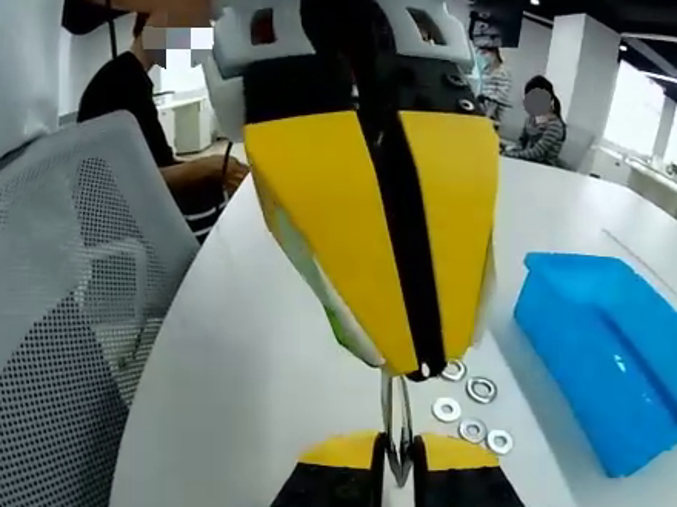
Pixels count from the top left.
what's the real distance the surface at <265, 252> to the washers at <471, 427>
(Unit: cm) No need to be exact. Answer in JSON.
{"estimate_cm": 22}

what's the real distance the table at <246, 375> to the surface at <600, 377>
(Unit: cm) No need to be exact. Answer in JSON.
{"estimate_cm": 20}

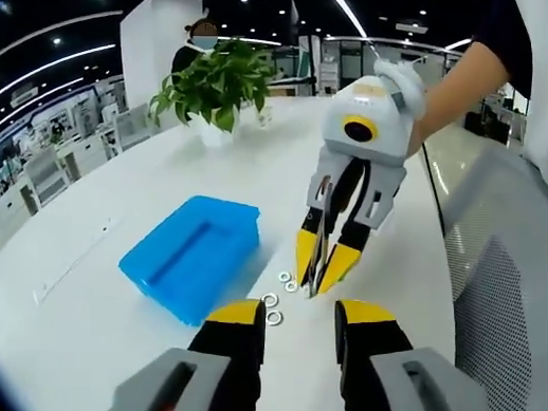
what's the real distance the surface at <129, 182> to the container at <195, 251>
(Unit: cm) No need to be exact. Answer in JSON.
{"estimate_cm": 42}

what's the real distance the surface at <116, 193> to the surface at <129, 76>
(Unit: cm) No need to be exact. Answer in JSON.
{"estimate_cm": 351}

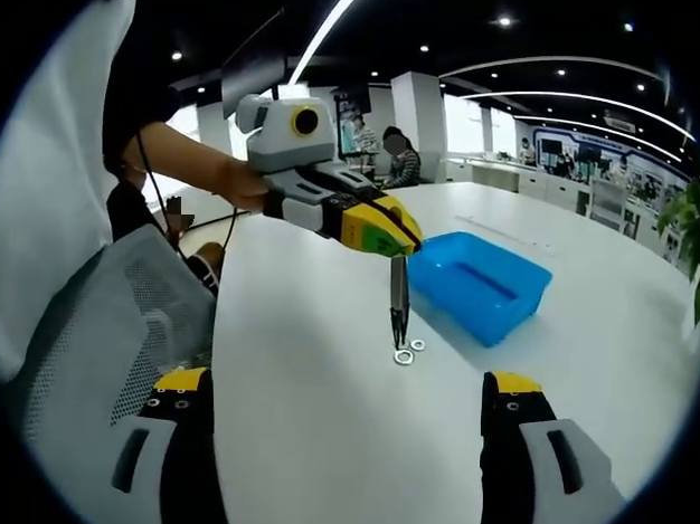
what's the real distance the container at <482, 284> to the washers at <408, 353>
(Unit: cm) No need to be exact. Answer in JSON.
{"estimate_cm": 16}

what's the real distance the tweezers at <398, 301> to the surface at <446, 112>
(Unit: cm) No need to be exact. Answer in JSON.
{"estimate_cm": 574}

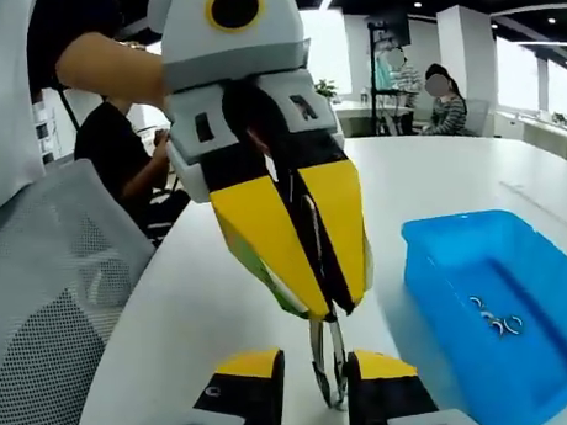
what's the real distance the surface at <522, 285> to the surface at <533, 213>
(Unit: cm) No need to be exact. Answer in JSON.
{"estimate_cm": 20}

what's the real distance the surface at <382, 96> to the surface at <371, 149>
(Unit: cm) No need to be exact. Answer in JSON.
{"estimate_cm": 170}

